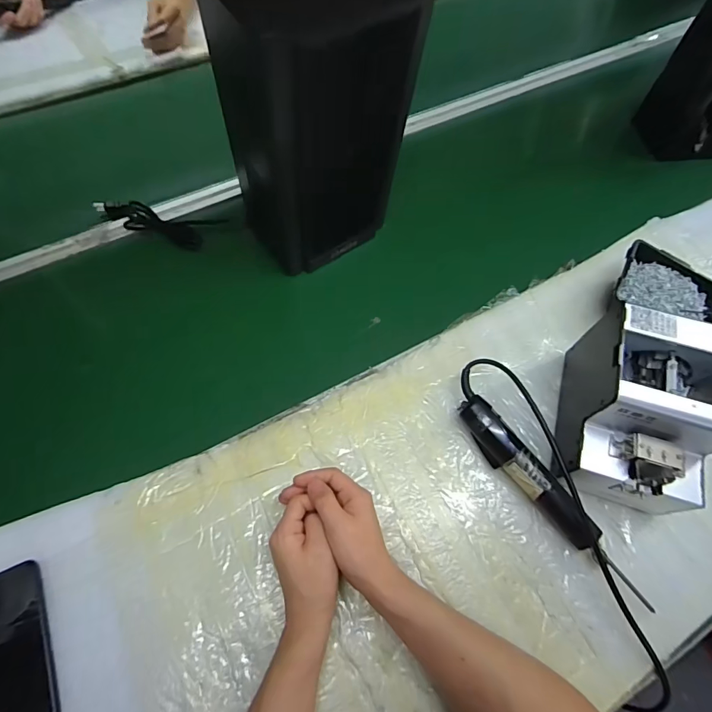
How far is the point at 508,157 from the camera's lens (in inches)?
29.39

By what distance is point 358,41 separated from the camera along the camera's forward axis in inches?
15.21

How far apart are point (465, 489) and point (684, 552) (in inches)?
9.92

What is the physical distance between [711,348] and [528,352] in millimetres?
199

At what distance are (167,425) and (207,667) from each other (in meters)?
0.435

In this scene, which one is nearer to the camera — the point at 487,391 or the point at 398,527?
the point at 398,527

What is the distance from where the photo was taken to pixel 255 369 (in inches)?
32.68

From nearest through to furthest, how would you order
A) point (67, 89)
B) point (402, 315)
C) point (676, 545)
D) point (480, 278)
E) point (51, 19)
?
point (676, 545) < point (480, 278) < point (402, 315) < point (67, 89) < point (51, 19)

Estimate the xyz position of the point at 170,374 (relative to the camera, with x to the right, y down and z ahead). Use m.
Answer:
(-0.340, 0.034, 0.765)

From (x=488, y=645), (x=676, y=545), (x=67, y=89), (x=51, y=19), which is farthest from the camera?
(x=51, y=19)

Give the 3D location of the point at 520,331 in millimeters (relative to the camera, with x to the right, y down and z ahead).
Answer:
(233, -34, 595)

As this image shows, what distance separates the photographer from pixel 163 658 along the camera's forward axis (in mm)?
427

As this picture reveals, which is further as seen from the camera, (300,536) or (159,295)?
(159,295)

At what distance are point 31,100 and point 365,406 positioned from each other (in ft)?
3.215

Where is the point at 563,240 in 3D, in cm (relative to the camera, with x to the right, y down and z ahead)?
(34.6, -19.3, 69.6)

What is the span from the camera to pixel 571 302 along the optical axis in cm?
61.4

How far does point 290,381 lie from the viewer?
84.2 cm

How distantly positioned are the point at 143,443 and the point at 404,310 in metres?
0.526

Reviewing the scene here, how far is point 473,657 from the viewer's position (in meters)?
0.375

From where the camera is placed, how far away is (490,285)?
685 millimetres

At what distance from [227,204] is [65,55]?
0.624m

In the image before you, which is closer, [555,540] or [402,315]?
[555,540]

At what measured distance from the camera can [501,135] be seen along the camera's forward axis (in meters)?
0.763
